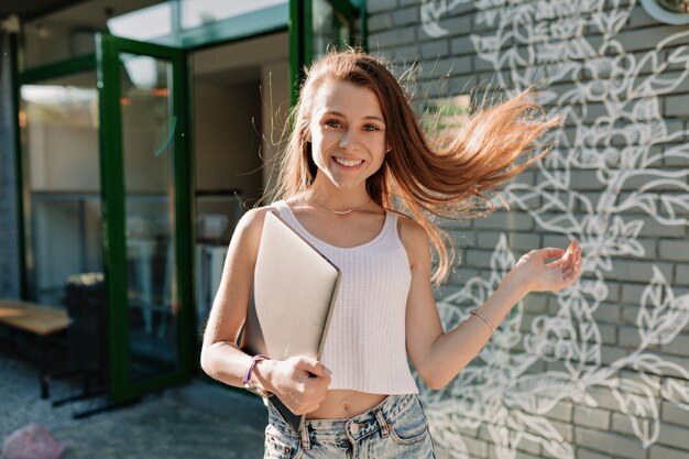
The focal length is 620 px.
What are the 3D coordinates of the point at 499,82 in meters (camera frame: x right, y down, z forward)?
(0.71, -0.67, 2.81)

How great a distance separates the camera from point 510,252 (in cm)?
286

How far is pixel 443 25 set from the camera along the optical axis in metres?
2.97

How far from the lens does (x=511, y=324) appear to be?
9.42 feet

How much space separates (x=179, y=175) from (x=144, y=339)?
1281mm

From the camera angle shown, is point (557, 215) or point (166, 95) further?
point (166, 95)

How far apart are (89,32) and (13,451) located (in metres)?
3.52

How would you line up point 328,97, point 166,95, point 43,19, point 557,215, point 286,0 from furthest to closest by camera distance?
point 43,19 → point 166,95 → point 286,0 → point 557,215 → point 328,97

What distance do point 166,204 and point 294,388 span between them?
12.6 ft

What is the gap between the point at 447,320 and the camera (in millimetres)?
3049

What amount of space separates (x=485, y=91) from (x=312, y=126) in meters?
1.55

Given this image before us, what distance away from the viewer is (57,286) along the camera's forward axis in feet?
19.7

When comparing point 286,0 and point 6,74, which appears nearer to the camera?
point 286,0

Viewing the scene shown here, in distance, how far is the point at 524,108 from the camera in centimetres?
190

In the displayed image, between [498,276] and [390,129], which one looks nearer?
[390,129]

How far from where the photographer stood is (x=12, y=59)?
19.5 ft

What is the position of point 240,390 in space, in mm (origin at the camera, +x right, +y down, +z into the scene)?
(-787, 1216, 4656)

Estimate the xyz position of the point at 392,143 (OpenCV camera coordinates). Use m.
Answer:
(0.12, -0.22, 1.57)

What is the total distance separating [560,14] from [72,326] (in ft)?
12.8

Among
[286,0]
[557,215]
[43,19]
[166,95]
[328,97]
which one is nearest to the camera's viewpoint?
[328,97]

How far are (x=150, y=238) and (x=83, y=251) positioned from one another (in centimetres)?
149

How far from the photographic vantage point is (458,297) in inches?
118

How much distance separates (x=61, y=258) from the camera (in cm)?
601
